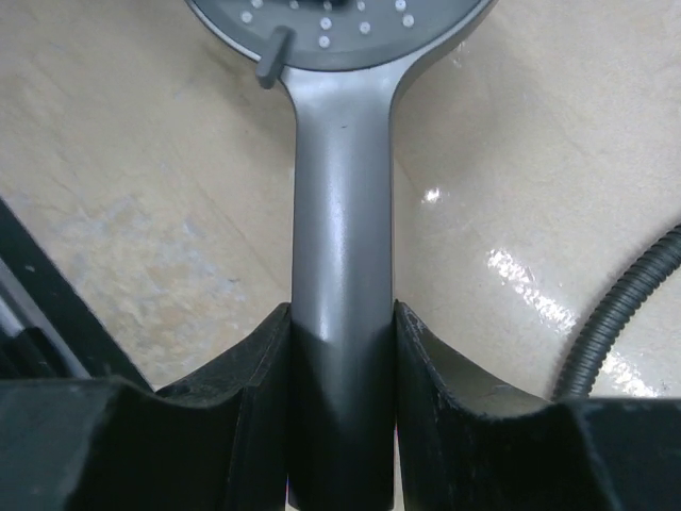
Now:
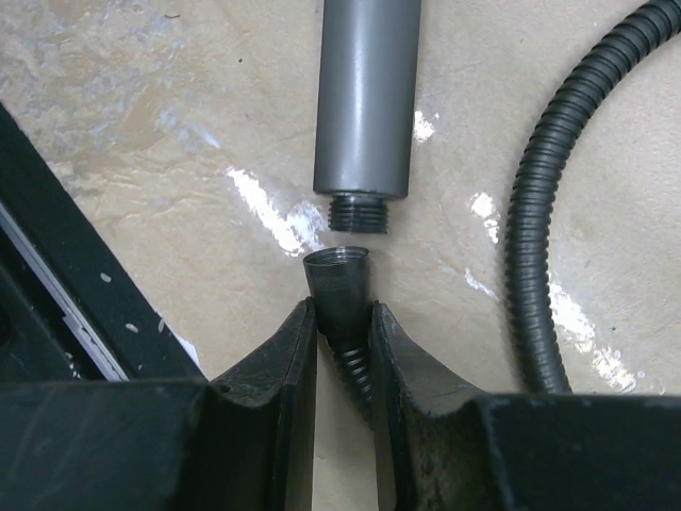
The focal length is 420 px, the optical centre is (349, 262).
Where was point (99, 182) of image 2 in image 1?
hidden
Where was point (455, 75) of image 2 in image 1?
[437, 311]
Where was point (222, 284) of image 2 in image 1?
hidden
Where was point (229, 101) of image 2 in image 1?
hidden
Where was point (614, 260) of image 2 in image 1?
hidden
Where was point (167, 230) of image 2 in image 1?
hidden
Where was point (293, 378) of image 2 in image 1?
on the gripper
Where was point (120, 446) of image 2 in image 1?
on the gripper
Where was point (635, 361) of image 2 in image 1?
out of view
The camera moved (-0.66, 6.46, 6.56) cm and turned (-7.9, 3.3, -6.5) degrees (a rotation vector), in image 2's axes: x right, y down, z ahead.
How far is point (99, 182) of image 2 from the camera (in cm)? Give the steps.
Match in image 1: hidden, so can't triangulate
Depth ≈ 16.7 cm
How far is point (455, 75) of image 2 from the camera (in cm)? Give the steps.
Match in image 1: (437, 311)
Lens distortion: small
Without the rotation = (437, 311) rotated by (7.9, -3.3, 6.5) degrees = (409, 261)
Shift in y = 261 - 75 = 186 px
Pixels from centre = 261 - 262 = -1 px
Depth = (focal length · move down - pixels from centre · move ahead) / shift = (420 · 6.46 - (-1) · 6.56) / 186 = (2713.2 - (-6.56)) / 186 = 2719.76 / 186 = 14.6 cm
